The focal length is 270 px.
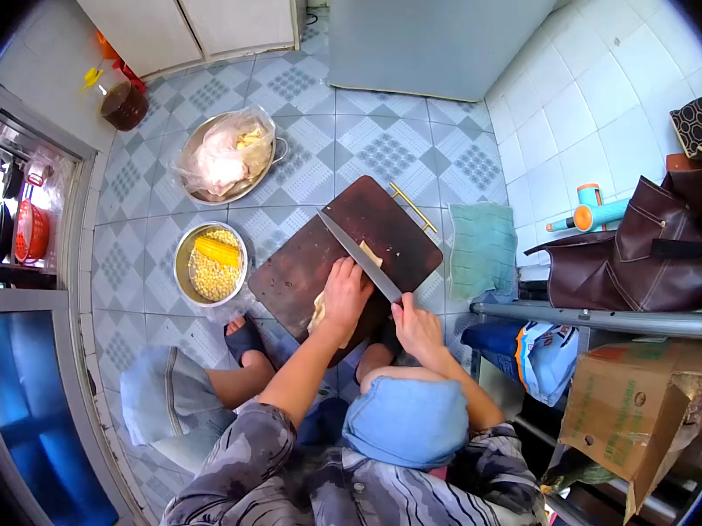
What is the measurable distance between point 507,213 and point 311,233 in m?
0.636

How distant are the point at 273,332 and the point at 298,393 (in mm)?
369

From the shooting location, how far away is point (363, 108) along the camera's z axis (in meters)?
0.762

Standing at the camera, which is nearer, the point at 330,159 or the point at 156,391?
the point at 156,391

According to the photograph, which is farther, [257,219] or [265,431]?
[257,219]

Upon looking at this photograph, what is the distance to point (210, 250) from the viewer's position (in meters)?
0.660

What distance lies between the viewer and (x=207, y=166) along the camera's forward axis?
64.6cm

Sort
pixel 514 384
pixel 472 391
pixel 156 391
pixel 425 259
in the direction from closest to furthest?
pixel 156 391
pixel 472 391
pixel 425 259
pixel 514 384

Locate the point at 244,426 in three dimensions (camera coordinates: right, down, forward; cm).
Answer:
(-13.7, 20.8, 28.0)

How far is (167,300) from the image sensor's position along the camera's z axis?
2.183 feet

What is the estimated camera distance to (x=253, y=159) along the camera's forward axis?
65.4cm

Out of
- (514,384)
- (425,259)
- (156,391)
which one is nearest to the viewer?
(156,391)

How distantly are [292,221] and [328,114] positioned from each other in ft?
1.202

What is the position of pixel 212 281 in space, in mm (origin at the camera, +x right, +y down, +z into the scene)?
(-385, 49, 682)

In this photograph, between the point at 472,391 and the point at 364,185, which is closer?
the point at 472,391

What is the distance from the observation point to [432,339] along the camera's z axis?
453 mm

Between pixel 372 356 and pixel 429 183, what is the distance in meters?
0.516

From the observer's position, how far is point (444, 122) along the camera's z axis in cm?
78.2

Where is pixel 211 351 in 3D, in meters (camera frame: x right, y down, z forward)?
(-0.400, 0.250, 0.669)

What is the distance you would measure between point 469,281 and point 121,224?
117.0 centimetres

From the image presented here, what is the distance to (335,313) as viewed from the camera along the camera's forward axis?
18.26 inches

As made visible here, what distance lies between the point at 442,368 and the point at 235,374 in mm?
419

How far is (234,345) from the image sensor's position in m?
0.636
